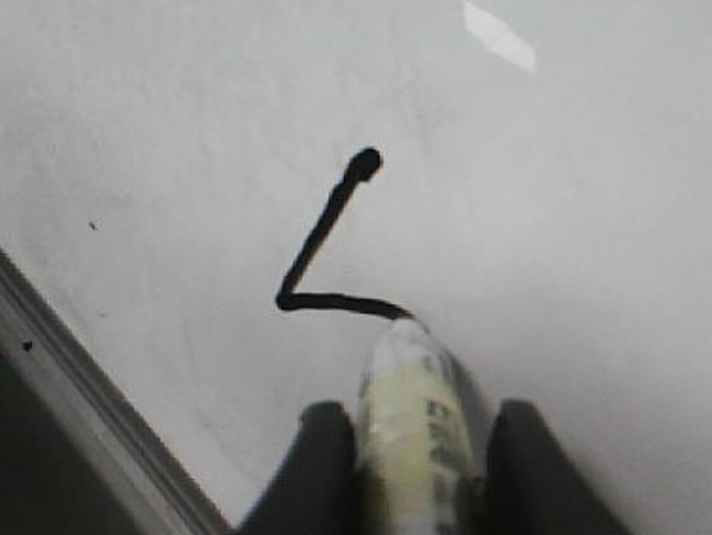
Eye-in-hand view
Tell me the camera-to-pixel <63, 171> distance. Close to 9.9 inches.
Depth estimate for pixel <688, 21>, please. I'd estimate 5.7 inches.
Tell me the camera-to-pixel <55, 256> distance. Looks like 10.1 inches.
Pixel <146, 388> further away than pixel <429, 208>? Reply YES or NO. YES
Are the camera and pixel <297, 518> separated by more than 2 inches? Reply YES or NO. YES
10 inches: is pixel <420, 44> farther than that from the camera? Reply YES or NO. NO
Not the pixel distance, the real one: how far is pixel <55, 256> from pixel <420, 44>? Best guess: 5.0 inches.
